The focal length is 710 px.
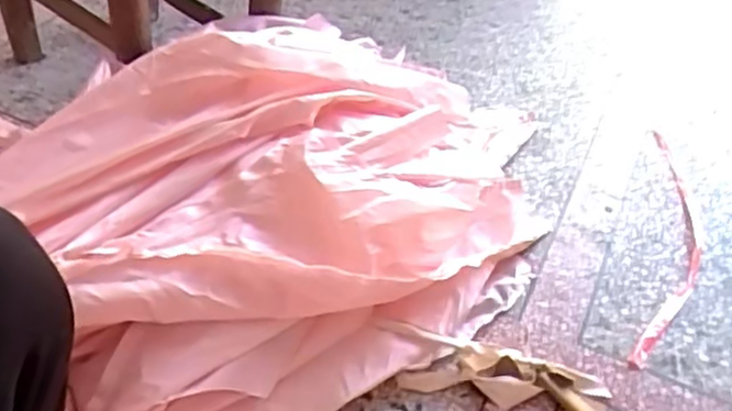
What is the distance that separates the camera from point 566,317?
0.803m

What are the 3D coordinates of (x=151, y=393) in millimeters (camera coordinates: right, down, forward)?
(-178, 156, 589)

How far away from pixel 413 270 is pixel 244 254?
0.637 ft

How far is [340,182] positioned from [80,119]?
0.800 feet

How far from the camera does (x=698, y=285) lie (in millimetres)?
850

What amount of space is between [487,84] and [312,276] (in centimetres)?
60.0

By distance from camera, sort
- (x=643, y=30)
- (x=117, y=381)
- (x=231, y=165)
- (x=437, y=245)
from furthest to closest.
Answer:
(x=643, y=30) > (x=437, y=245) > (x=231, y=165) > (x=117, y=381)

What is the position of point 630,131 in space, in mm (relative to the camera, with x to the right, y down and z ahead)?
(399, -112, 1073)

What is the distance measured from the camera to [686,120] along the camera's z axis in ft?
3.644

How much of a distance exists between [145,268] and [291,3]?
27.05 inches

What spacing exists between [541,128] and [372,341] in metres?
0.484

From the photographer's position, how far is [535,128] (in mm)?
1037

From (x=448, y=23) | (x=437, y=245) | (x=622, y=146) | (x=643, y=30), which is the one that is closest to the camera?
(x=437, y=245)

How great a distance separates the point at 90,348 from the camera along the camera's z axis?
61.2 centimetres

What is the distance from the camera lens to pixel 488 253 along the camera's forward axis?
822 mm

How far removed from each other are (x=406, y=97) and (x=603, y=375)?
371 mm

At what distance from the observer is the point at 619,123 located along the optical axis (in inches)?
43.08

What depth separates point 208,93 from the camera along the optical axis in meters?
0.683

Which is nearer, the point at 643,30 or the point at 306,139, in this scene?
the point at 306,139

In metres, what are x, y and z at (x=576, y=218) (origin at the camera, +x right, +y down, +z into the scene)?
(0.274, 0.016, 0.924)

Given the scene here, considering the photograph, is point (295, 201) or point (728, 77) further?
point (728, 77)

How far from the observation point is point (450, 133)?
0.883m

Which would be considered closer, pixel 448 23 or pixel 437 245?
pixel 437 245
